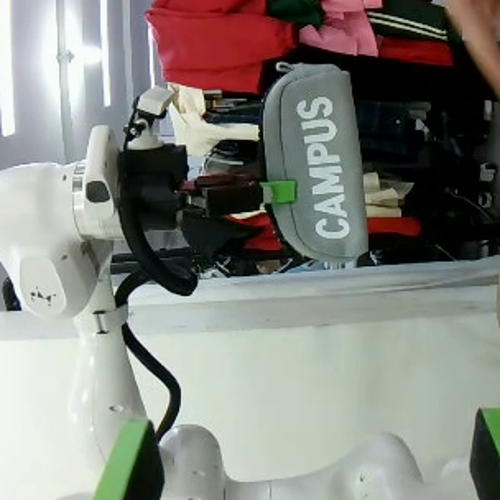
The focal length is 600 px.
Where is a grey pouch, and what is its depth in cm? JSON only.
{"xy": [311, 147], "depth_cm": 60.0}
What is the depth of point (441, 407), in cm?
203.3
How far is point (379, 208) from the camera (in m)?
2.04
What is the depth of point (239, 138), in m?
1.82
